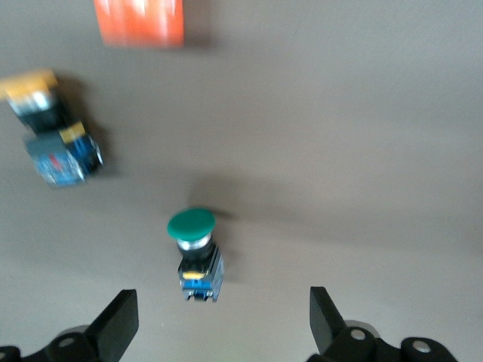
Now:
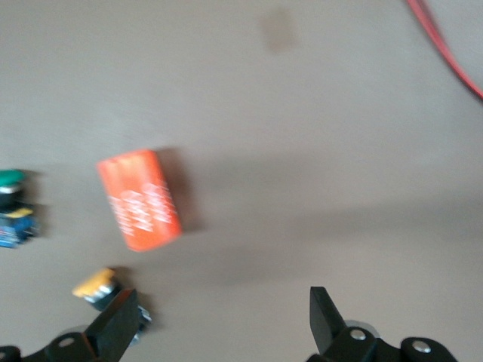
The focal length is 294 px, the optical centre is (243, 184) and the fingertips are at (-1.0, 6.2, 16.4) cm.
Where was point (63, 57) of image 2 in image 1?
out of view
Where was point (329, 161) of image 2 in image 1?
out of view
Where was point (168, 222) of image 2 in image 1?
[171, 12]
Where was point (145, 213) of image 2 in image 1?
out of view
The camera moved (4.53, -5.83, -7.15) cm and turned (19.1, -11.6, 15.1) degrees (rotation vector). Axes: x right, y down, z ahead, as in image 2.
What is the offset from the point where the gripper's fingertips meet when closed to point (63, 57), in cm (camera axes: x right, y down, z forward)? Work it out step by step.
Same point in image 1: out of view, so can't triangulate
Depth by eye ≈ 27.1 cm
Right of the camera ≈ -16.9 cm
Down from the camera ≈ -11.9 cm
From the fingertips = (right, down, depth) − fingertips = (-16.9, -11.9, 27.1) − (-1.0, 6.2, 16.4) = (-15.9, -18.1, 10.7) cm
Would closing now pinch that exact spot? no
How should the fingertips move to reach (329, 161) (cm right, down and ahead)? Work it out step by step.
Same point in image 1: out of view, so can't triangulate
Depth by eye ≈ 23.9 cm
Right of the camera = (x − centre x) × depth / focal length = (329 − 243) × 23.9 / 294 = 7.0 cm
Down from the camera = (y − centre y) × depth / focal length = (161 − 184) × 23.9 / 294 = -1.9 cm
From the fingertips = (right, down, depth) − fingertips = (7.0, -1.9, 23.9) − (-1.0, 6.2, 16.4) = (8.0, -8.1, 7.5) cm
Would closing now pinch that exact spot? no
